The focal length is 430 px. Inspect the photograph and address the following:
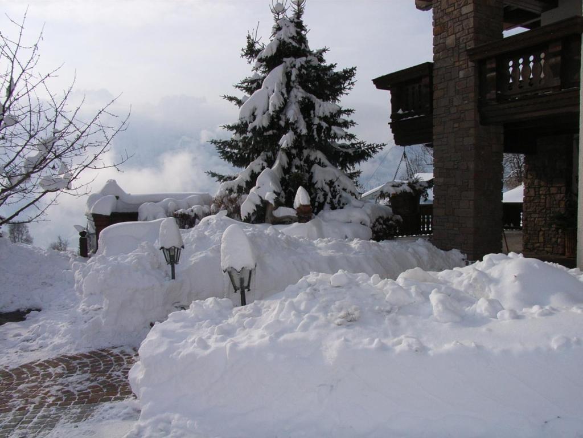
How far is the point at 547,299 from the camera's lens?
3953mm

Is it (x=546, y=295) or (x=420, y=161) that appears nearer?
(x=546, y=295)

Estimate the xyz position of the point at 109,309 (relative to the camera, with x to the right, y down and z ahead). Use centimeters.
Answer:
(-290, 143, 690)

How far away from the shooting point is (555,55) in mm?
7699

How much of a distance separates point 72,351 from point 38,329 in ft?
4.62

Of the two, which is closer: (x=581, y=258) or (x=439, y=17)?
(x=581, y=258)

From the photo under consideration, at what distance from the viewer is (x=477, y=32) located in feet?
30.5

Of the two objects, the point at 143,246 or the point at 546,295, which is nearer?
the point at 546,295

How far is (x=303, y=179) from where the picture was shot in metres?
12.8

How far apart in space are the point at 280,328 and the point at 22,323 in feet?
20.7

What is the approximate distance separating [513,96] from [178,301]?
761cm

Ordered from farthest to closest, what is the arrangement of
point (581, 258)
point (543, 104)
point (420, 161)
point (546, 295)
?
point (420, 161) > point (543, 104) > point (581, 258) > point (546, 295)

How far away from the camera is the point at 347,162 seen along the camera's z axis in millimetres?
14289

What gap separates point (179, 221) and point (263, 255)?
7321mm

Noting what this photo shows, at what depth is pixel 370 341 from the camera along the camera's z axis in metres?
3.45

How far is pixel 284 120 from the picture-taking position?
1291 cm

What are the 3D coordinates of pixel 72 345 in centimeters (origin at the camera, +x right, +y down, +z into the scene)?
(-322, 185, 638)

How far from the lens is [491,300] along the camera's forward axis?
380 centimetres

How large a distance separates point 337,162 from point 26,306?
9.57m

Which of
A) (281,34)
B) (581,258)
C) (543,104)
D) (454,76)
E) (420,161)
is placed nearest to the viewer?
(581,258)

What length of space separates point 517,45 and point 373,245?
4.73 metres

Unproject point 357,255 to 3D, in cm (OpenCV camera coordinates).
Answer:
(135, 74, 892)

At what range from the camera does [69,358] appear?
233 inches
